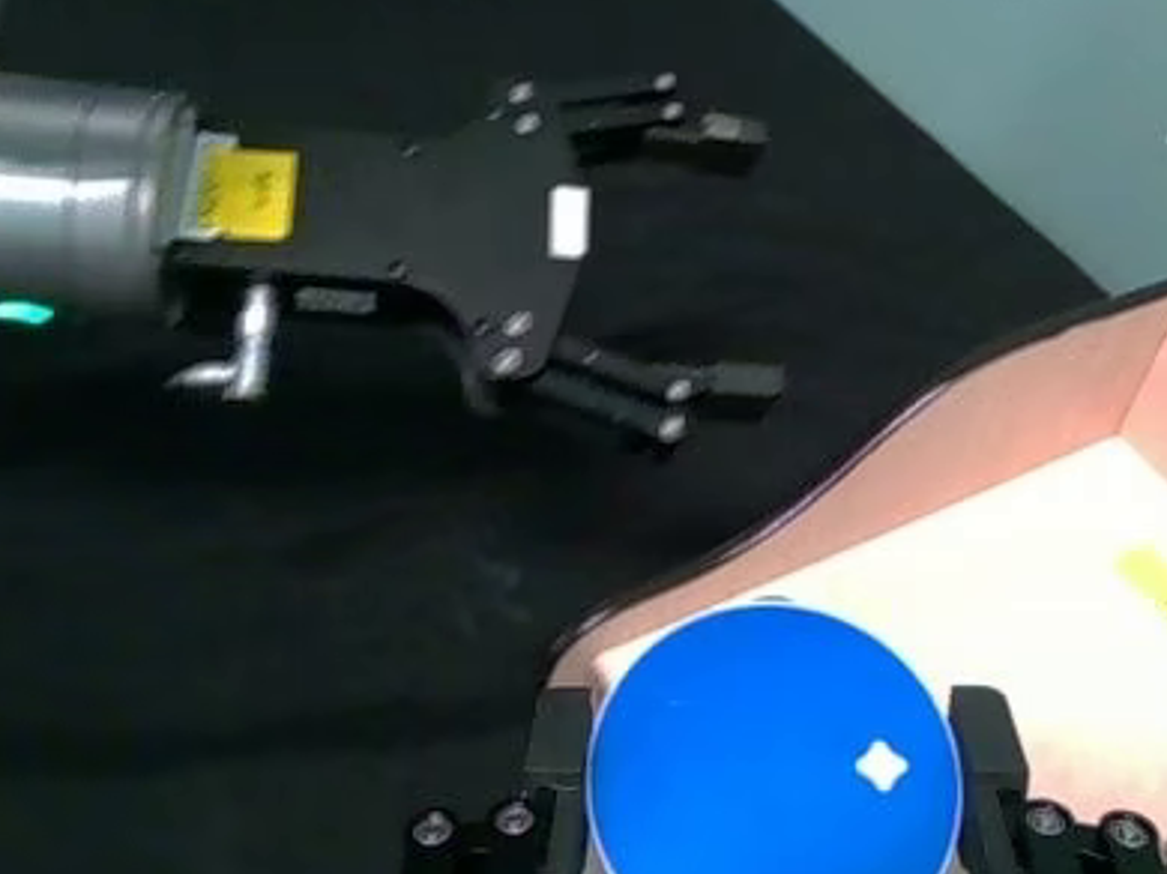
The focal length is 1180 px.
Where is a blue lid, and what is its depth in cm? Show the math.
Pixel: (773, 785)
Opposite edges: (587, 787), (959, 787)
Span in pixels = 959 − 587 = 372 px
Real span ≈ 4.6 cm
Distance from the camera = focal length × real span ÷ span in pixels = 1180 × 4.6 ÷ 372 = 14.6 cm
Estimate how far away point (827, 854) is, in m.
0.14
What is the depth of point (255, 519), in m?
0.39
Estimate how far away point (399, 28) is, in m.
0.65
